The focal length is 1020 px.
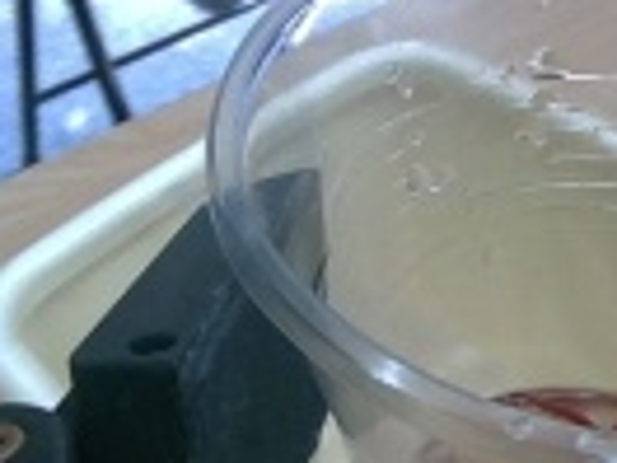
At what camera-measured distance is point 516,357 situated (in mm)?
154

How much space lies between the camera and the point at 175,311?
0.267ft

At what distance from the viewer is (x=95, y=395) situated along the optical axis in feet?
0.253

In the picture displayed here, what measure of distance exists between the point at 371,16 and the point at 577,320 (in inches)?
2.66

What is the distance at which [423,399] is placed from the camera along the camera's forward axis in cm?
6.6

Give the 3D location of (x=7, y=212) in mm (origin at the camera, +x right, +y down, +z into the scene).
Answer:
(-135, -9, 509)

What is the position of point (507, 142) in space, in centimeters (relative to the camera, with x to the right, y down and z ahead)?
(2.6, -1.2, 13.1)

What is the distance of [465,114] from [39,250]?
0.524ft

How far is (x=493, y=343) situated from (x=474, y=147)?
37 mm

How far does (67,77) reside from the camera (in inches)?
64.15

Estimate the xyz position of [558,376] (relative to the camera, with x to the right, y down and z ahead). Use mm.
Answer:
(39, 23, 156)

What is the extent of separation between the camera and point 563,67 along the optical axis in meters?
0.124

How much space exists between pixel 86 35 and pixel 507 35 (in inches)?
40.11

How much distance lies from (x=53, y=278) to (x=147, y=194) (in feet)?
0.104

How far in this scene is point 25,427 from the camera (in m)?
0.076

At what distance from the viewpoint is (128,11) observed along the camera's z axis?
1772mm

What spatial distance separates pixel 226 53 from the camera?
5.443 ft
